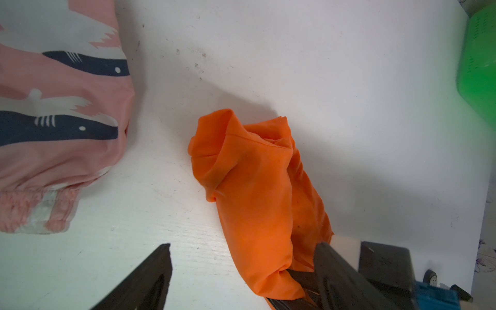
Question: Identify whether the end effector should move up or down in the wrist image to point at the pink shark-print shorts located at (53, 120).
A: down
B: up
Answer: B

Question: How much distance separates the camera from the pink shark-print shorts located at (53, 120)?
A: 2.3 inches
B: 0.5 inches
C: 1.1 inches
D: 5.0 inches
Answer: D

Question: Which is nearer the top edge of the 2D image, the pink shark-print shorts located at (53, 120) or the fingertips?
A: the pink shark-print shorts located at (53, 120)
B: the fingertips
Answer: A

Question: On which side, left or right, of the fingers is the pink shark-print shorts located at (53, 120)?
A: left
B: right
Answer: A

